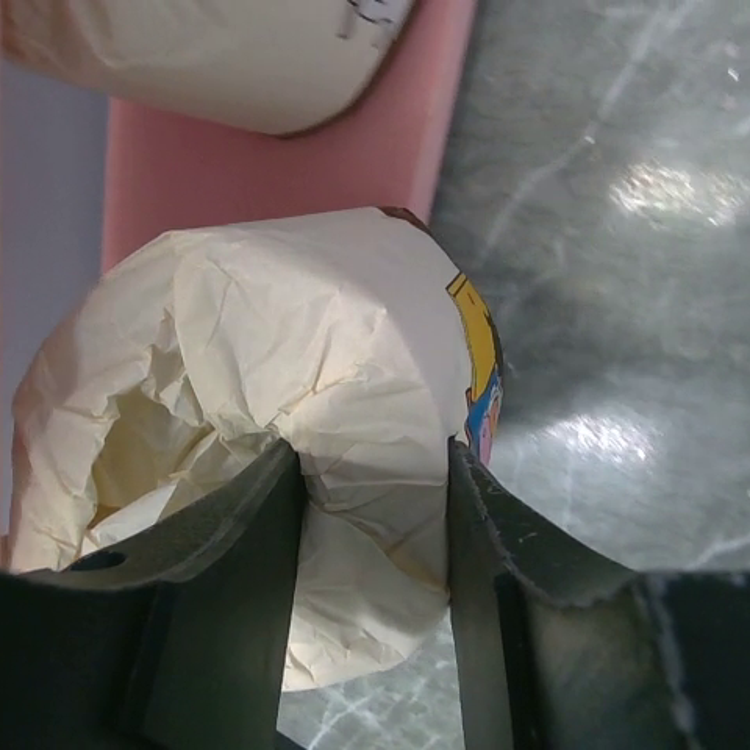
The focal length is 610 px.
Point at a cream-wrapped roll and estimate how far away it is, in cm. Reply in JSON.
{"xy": [263, 66], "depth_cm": 17.9}
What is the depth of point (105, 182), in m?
0.33
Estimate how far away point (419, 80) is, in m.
0.23
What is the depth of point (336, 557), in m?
0.13
